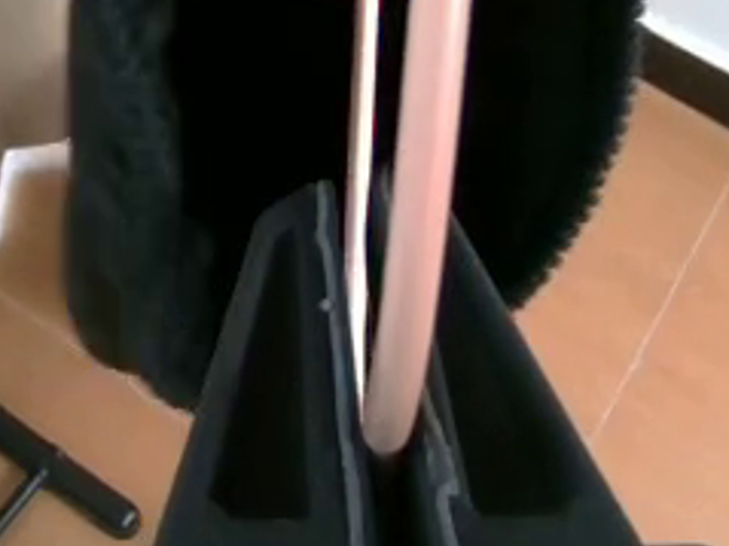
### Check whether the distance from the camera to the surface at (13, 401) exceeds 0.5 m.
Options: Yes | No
Yes

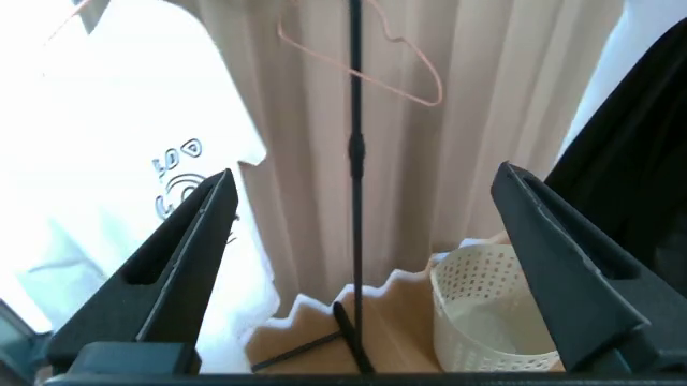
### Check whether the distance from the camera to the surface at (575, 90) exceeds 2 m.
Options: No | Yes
No

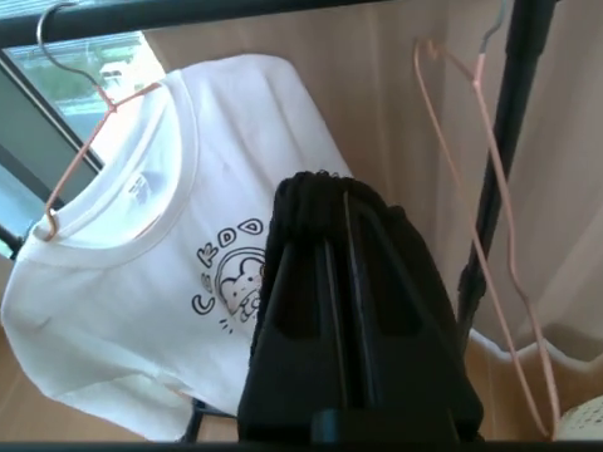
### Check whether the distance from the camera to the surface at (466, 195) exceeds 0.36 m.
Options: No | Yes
Yes

